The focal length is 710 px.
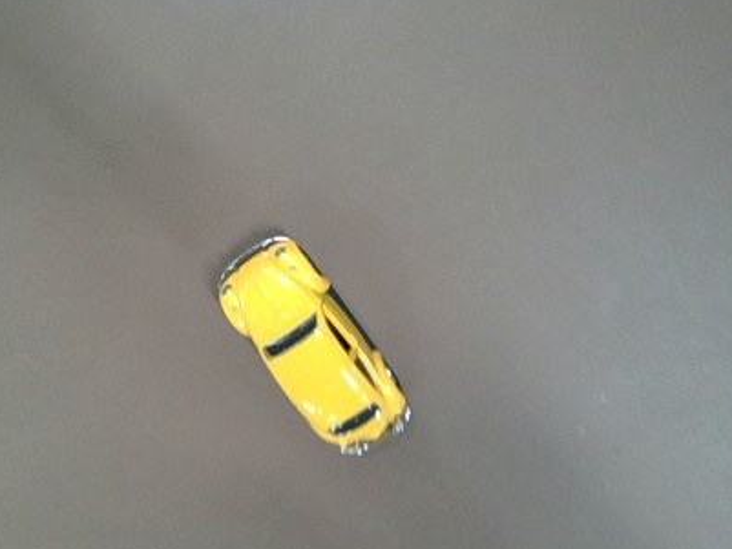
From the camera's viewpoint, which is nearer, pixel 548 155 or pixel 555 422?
pixel 548 155

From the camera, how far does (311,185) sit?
0.329 metres

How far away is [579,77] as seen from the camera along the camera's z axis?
31.9 cm

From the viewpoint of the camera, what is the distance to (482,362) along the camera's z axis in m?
0.349

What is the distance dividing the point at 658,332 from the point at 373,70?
179 millimetres

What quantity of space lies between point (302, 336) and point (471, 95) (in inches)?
5.05

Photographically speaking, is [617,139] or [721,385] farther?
[721,385]

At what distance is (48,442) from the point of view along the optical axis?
357mm

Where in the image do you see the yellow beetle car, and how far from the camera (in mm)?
[316,347], 311 mm

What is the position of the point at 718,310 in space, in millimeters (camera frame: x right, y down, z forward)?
(161, 18, 343)

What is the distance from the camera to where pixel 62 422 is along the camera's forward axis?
0.355 metres

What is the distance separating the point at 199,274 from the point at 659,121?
0.216 metres

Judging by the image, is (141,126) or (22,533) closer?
(141,126)

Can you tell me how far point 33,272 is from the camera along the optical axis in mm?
337

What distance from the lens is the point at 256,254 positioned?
1.063ft

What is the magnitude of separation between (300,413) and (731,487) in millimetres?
217

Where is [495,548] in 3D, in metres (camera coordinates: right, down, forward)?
(0.068, 0.145, 0.371)

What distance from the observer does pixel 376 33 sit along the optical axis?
31.4 centimetres
